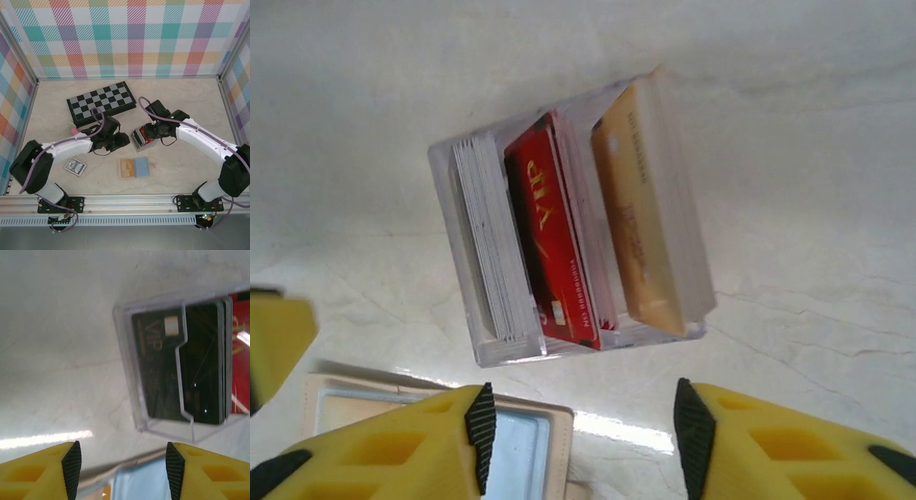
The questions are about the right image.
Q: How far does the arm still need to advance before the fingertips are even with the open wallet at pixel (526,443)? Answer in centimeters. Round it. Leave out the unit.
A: 9
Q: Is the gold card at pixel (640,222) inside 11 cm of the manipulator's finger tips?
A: Yes.
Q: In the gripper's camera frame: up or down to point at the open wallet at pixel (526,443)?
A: down
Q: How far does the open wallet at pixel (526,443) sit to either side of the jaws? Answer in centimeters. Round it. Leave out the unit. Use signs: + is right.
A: -3
